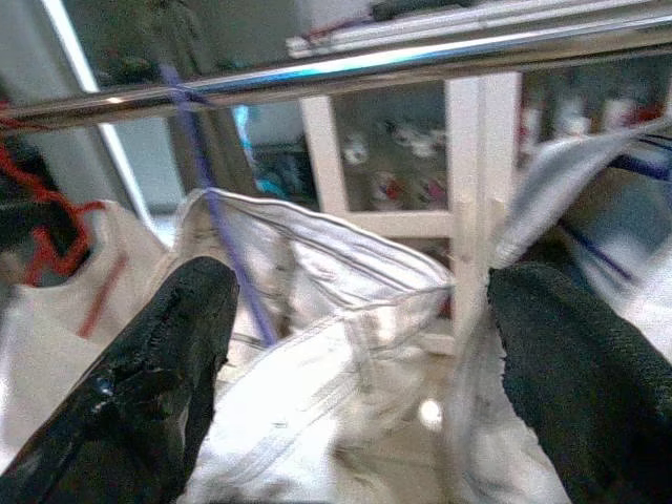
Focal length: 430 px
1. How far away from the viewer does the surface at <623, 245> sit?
0.248 m
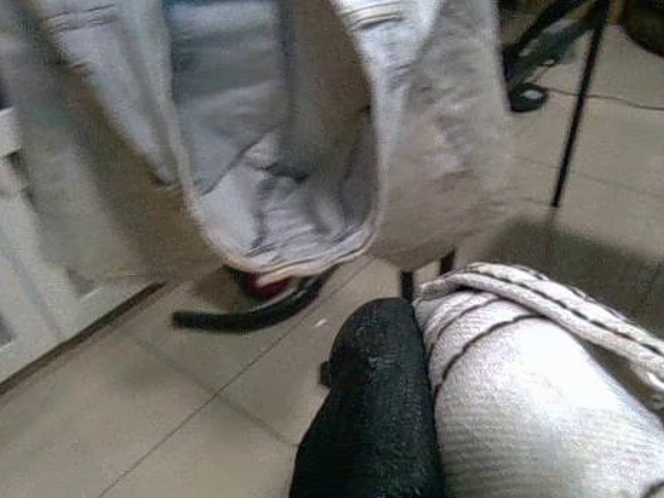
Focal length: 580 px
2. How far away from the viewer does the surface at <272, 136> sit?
0.537 m
